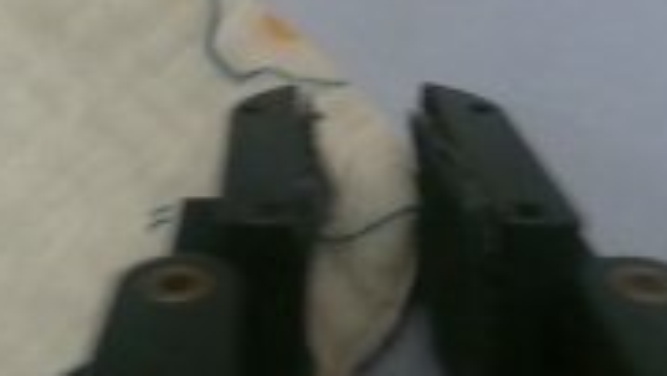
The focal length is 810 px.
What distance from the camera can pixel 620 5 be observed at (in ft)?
0.416

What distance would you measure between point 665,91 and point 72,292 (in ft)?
0.288

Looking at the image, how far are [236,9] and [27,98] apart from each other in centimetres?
3.1

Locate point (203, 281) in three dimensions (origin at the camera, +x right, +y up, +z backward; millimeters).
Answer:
(-12, -8, -72)

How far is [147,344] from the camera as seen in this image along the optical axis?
6.5 cm

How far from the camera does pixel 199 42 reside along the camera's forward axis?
107mm

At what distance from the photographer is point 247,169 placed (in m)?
0.085

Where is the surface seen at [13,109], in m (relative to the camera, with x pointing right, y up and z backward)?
(-0.041, 0.010, -0.101)

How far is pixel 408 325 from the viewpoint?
0.302ft

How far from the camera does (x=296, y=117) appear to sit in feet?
0.310

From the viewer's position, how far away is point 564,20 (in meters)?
0.126

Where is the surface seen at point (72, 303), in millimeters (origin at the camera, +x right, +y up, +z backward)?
(-29, -13, -89)

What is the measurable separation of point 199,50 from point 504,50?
0.158 ft

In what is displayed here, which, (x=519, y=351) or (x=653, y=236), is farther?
(x=653, y=236)

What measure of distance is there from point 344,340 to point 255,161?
22 millimetres

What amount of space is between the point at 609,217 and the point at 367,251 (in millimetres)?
41

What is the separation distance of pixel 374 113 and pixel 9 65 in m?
0.050

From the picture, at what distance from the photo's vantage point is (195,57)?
0.106m

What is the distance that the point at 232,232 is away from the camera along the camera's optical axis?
77 mm

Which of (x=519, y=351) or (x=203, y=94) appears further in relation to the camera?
(x=203, y=94)
